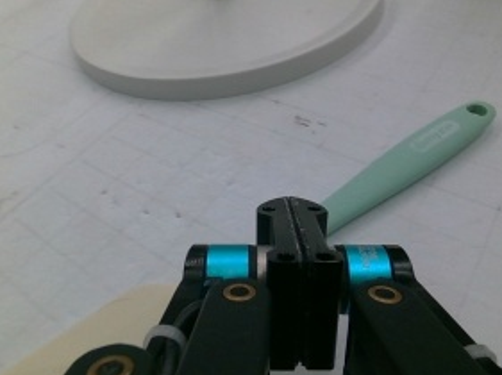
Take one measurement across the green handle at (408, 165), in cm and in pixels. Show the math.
Actual size ≈ 1.6 cm
Endpoints: (395, 145), (418, 179)
Size in pixels = √((418 − 395)² + (179 − 145)²) = 41 px
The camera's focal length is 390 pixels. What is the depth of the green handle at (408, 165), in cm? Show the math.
Depth = focal length × actual size / size in pixels = 390 × 1.6 / 41 = 15.2 cm
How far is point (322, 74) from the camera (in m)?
0.202
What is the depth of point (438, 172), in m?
0.151
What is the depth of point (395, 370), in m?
0.055
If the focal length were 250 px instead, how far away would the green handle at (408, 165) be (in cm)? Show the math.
Depth = focal length × actual size / size in pixels = 250 × 1.6 / 41 = 9.8 cm
